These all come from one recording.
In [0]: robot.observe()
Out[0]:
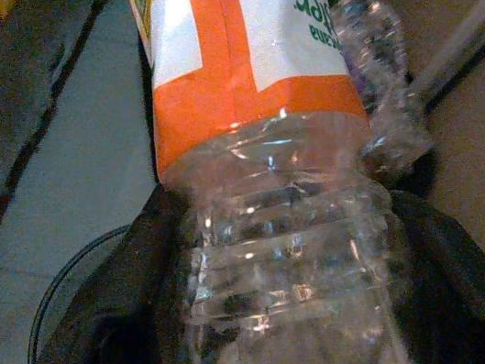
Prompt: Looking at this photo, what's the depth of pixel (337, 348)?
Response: about 6.8 cm

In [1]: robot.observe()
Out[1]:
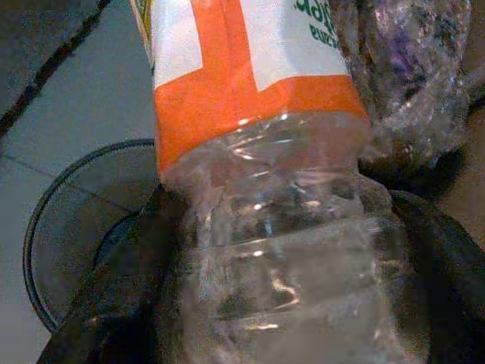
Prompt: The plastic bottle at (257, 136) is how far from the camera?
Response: about 7.4 cm

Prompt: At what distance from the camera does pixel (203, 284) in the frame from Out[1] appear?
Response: about 7.5 cm

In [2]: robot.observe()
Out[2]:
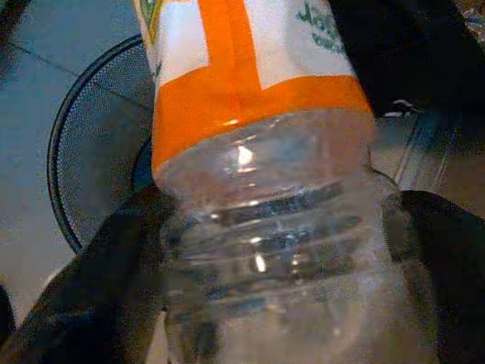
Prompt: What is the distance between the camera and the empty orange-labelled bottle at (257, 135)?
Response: about 7.3 cm

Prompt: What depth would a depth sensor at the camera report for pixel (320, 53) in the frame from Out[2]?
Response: about 8.1 cm

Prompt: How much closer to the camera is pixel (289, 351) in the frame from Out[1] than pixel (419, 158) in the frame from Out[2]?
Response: 49.4 cm

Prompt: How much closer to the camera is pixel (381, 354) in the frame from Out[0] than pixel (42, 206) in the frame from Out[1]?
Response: 34.0 cm

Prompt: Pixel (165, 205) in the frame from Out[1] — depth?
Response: about 8.1 cm

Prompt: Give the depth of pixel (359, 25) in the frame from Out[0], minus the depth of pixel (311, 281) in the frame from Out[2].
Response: 35.1 cm

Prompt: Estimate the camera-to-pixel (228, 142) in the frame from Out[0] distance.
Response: about 7.4 cm

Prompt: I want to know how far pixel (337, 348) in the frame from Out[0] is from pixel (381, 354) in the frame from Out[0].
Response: about 0.8 cm

